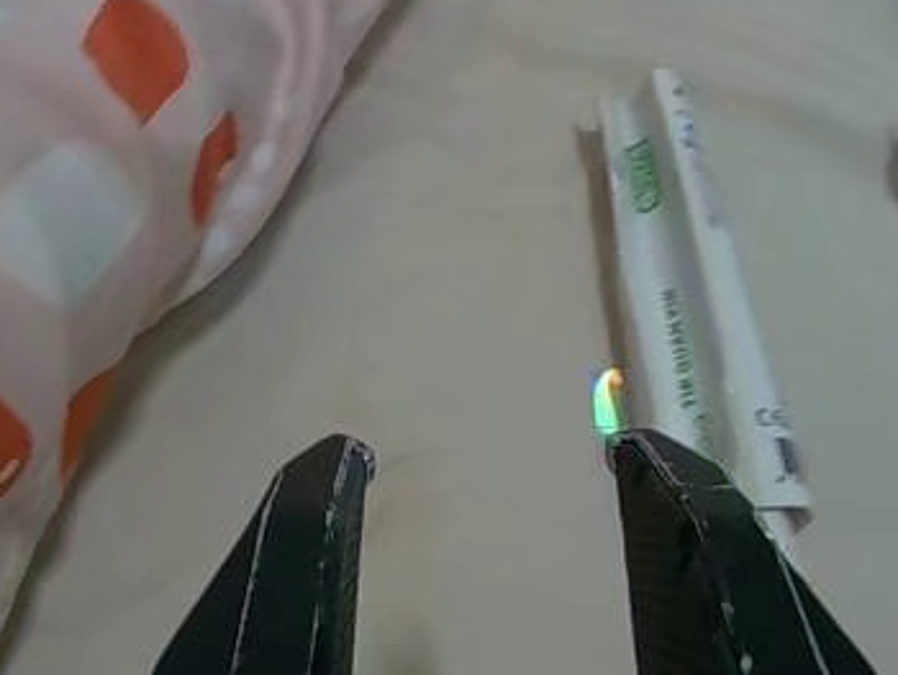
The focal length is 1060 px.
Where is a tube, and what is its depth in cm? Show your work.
Pixel: (694, 299)
Opposite edges: (621, 329), (748, 289)
Span in the image = sqrt((748 - 621)^2 + (329 - 289)^2) = 133 px
Physical span ≈ 3.1 cm
Distance = focal length * physical span / span in the image = 1060 * 3.1 / 133 = 24.7 cm
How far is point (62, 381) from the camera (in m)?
0.174
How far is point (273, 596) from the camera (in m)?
0.081
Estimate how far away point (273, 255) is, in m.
0.270
